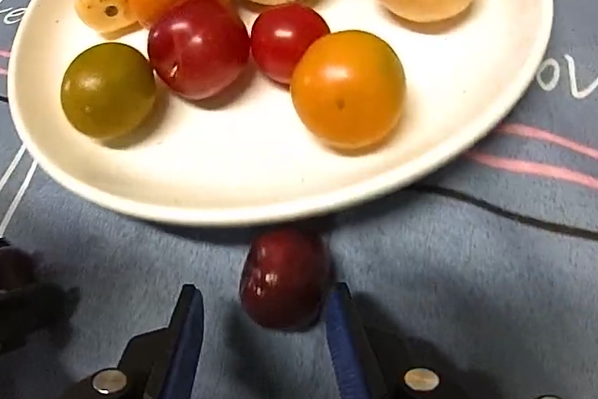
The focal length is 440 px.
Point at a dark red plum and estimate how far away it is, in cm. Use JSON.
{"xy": [283, 281], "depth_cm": 12.2}
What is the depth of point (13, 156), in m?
0.203
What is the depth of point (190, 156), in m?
0.168
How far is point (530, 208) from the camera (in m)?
0.132
